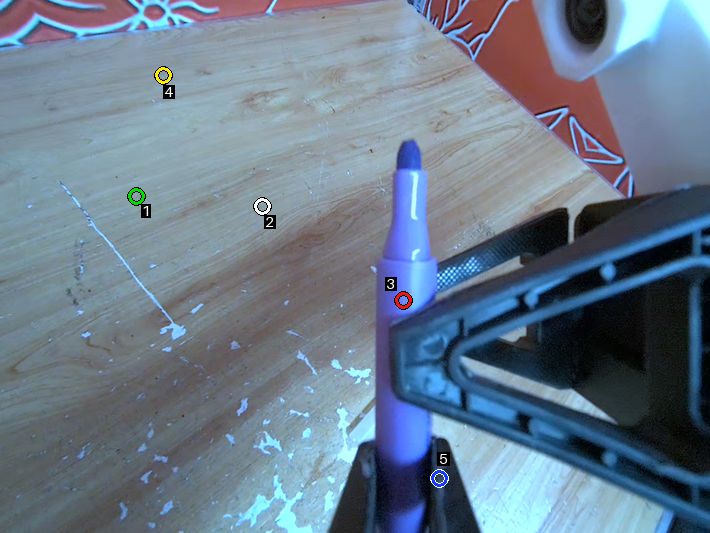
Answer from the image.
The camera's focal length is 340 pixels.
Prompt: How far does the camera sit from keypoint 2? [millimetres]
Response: 355 millimeters

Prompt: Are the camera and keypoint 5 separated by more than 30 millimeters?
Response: yes

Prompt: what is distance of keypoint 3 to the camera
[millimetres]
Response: 79 millimeters

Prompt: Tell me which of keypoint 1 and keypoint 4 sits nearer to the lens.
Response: keypoint 1

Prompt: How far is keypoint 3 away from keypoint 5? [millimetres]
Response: 37 millimeters

